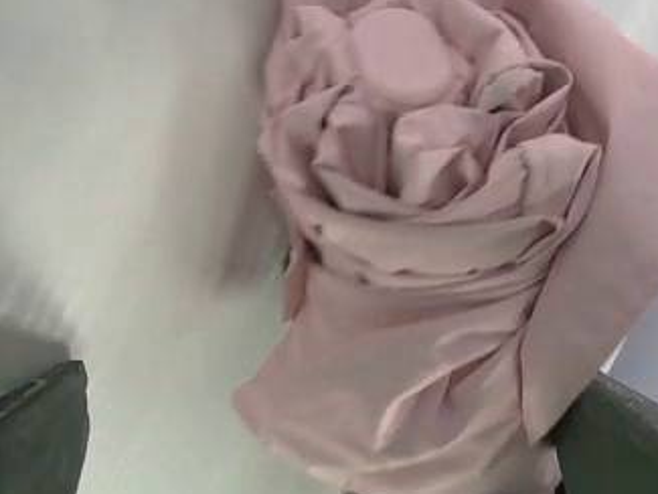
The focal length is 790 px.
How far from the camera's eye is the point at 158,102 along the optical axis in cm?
14.4

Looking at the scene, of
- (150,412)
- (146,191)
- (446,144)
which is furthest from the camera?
(150,412)

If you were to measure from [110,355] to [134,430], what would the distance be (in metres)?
0.026

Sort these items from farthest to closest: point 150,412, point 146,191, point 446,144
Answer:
point 150,412 > point 146,191 > point 446,144

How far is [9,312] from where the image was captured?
0.446ft

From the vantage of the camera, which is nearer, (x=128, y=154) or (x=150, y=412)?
(x=128, y=154)

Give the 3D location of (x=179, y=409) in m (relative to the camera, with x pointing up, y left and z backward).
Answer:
(-0.040, 0.036, -0.190)

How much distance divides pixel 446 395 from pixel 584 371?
26mm

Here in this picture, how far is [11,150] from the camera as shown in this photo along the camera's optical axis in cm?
12.4

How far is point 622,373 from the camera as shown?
0.819m

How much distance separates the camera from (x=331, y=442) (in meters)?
0.163

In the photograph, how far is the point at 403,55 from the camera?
12.6 cm

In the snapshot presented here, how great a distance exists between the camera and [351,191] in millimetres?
126

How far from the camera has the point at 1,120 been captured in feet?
0.394

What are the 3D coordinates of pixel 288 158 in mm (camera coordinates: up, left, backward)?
(14, 7, -132)

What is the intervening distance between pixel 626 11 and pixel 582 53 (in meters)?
0.218

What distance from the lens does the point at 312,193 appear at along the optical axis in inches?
5.21

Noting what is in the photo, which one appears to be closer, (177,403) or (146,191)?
(146,191)

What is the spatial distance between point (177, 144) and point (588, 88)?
0.248 feet

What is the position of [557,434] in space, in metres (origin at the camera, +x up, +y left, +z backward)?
(-0.034, -0.042, -0.143)

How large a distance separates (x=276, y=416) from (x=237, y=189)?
5.0 cm

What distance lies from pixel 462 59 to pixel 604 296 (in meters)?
0.045

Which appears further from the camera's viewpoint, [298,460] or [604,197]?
[298,460]
